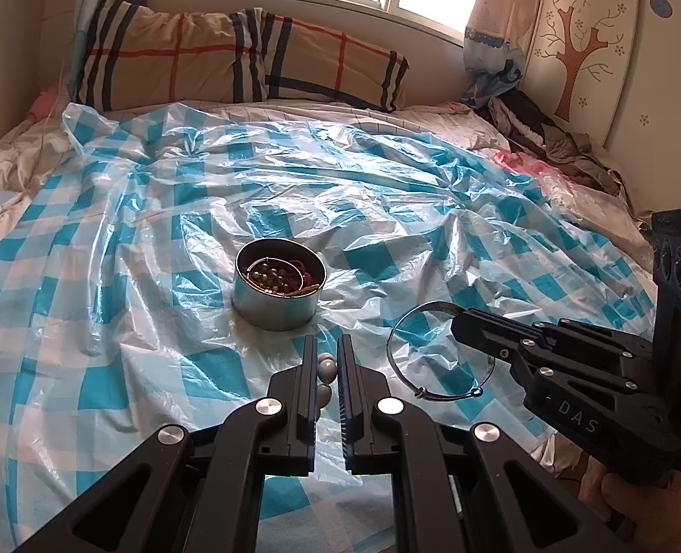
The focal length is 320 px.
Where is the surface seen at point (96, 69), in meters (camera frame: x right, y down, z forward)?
(-0.716, -0.611, 0.566)

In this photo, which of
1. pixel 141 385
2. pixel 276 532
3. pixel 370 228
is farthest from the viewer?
pixel 370 228

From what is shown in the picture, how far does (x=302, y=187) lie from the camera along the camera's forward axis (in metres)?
0.51

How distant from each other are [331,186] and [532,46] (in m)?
1.74

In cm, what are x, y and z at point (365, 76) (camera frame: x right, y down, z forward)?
(10.0, -72.9, 98.9)

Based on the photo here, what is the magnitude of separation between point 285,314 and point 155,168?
44.8 centimetres

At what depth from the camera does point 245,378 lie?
25.7 centimetres

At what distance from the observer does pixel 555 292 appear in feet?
1.48

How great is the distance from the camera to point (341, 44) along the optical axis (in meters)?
0.91

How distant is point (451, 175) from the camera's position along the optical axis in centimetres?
72.9

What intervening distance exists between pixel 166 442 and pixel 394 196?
0.54 meters

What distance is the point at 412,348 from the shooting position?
31.7cm

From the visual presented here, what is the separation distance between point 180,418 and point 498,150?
1228 mm

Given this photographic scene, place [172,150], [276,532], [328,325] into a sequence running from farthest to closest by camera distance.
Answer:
[172,150] → [328,325] → [276,532]

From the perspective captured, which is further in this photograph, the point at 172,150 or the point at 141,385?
the point at 172,150

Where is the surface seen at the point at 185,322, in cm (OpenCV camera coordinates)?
(-14.9, 4.5, 27.7)

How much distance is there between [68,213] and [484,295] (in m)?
0.62

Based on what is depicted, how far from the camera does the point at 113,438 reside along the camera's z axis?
0.17 metres

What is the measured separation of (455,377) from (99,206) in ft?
1.70

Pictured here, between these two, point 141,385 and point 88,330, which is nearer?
point 141,385

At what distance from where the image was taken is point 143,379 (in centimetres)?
20.5

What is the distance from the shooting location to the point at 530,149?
112.5cm

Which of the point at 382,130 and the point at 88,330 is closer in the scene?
the point at 88,330
